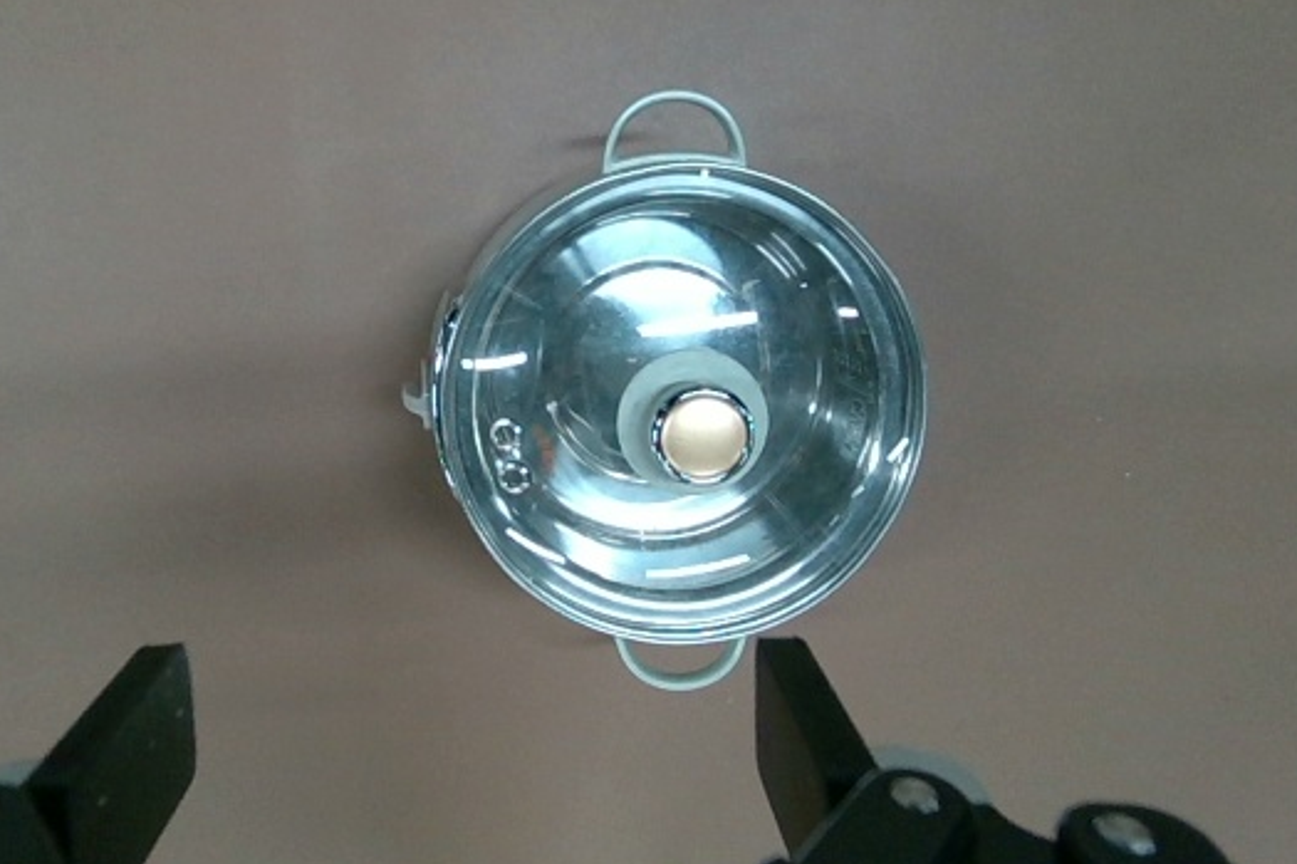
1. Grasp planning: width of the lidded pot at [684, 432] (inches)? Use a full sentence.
The lidded pot at [684, 432] has a width of 9.4in.
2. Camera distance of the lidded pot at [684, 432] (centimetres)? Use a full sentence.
From where the picture was taken, the lidded pot at [684, 432] is about 41.6cm away.
